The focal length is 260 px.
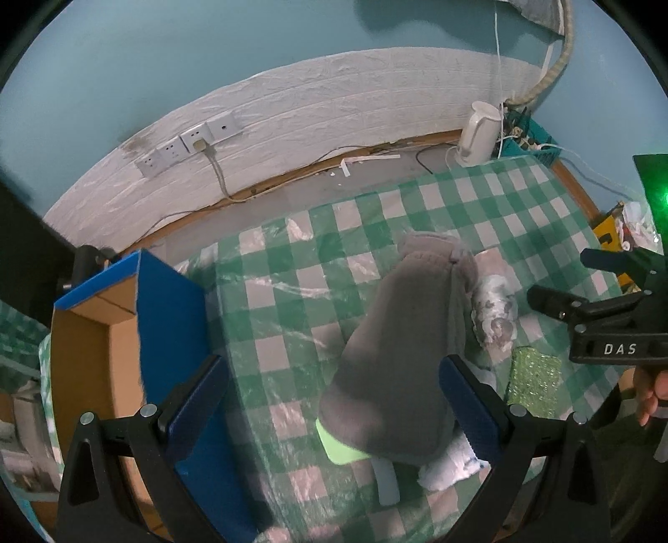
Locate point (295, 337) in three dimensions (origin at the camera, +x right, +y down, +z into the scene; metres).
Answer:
(-0.038, 0.057, 0.255)

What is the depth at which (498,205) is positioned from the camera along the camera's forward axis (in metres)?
0.305

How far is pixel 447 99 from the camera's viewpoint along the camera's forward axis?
27.08 inches

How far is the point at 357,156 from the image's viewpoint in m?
0.844

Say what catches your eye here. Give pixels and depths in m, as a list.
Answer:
- plastic-wrapped patterned roll (495,313): 0.216 m
- green checked tablecloth (480,209): 0.304 m

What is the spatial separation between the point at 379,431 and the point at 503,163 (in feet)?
1.353

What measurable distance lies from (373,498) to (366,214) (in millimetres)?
313

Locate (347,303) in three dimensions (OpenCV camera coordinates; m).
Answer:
(0.016, 0.023, 0.271)

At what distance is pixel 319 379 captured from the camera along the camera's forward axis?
9.36 inches

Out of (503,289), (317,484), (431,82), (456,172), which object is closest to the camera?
(317,484)

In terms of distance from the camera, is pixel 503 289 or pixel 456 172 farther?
pixel 456 172

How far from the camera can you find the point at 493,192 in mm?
307

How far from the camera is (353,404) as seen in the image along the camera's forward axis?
17.2 cm

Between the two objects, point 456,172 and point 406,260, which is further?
point 456,172

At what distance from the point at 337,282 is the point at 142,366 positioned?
20.8 cm

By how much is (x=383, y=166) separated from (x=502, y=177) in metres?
0.587

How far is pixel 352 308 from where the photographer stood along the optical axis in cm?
26.9

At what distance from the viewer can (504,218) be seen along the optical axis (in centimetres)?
29.9
